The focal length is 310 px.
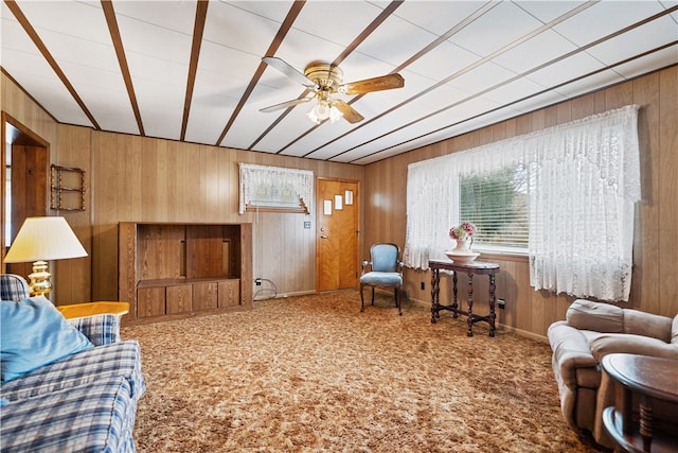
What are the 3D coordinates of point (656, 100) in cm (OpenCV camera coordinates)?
(246, -98, 242)

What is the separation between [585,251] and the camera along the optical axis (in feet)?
9.01

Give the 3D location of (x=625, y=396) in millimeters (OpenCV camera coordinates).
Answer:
(1196, 708, 1302)

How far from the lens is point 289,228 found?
5.21 meters

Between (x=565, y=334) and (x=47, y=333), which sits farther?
(x=565, y=334)

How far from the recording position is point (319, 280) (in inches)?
214

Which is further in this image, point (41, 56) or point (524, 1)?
point (41, 56)

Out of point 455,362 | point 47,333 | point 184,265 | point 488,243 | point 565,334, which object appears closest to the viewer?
point 47,333

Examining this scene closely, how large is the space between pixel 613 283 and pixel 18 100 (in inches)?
205

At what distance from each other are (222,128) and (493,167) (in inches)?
127

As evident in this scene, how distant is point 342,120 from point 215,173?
87.7 inches

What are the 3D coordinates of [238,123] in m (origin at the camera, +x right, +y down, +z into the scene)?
(-1.16, -1.19, 3.62)

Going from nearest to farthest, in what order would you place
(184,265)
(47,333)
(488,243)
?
(47,333) → (488,243) → (184,265)

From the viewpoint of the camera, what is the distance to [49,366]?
5.06 ft

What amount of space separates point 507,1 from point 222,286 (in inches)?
159

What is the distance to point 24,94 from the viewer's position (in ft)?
9.04

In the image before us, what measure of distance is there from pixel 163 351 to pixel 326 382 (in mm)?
1617

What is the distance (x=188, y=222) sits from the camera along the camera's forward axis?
163 inches

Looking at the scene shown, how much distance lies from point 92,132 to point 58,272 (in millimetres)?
1734

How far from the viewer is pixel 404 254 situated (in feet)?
15.8

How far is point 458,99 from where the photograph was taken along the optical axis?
9.50 feet

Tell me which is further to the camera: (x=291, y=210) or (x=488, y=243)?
(x=291, y=210)

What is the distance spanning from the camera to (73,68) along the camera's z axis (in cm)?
233
